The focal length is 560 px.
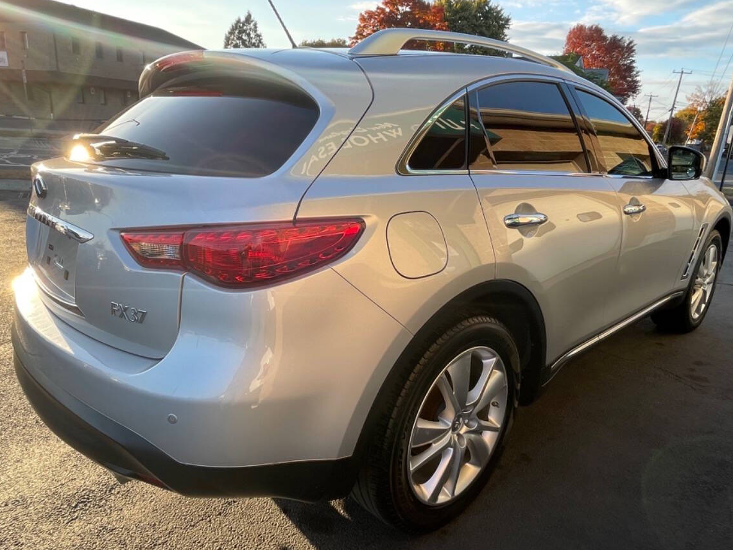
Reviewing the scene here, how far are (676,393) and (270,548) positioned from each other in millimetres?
2645

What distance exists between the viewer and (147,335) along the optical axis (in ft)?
5.29

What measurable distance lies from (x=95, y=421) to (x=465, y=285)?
4.13 feet

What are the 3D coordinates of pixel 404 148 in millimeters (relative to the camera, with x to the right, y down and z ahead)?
(130, -429, 1897)

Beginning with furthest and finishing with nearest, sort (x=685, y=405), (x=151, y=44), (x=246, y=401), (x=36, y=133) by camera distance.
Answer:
(x=151, y=44), (x=36, y=133), (x=685, y=405), (x=246, y=401)

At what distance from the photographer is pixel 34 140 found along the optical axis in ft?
75.6

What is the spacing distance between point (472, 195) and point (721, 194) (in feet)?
10.9

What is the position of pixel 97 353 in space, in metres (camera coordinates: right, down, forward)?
(-0.83, 0.24, 1.72)

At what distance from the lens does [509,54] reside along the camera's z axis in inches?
124

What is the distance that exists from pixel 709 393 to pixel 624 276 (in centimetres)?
111

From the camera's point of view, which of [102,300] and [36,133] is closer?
[102,300]

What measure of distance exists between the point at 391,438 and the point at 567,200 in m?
1.36

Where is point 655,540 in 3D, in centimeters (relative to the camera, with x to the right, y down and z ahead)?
(113, 104, 215)

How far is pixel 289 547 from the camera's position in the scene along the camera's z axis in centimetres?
208

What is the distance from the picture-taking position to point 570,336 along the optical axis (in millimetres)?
2702

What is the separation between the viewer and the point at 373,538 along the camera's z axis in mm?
2136

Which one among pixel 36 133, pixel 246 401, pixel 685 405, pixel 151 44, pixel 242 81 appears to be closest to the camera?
pixel 246 401

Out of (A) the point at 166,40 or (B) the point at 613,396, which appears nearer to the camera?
(B) the point at 613,396

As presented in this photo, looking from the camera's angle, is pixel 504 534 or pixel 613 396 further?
pixel 613 396

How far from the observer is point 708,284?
4439 millimetres

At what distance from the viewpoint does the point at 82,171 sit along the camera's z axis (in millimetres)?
1896

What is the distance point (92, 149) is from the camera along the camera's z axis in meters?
2.03

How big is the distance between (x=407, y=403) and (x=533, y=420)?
1.49 metres
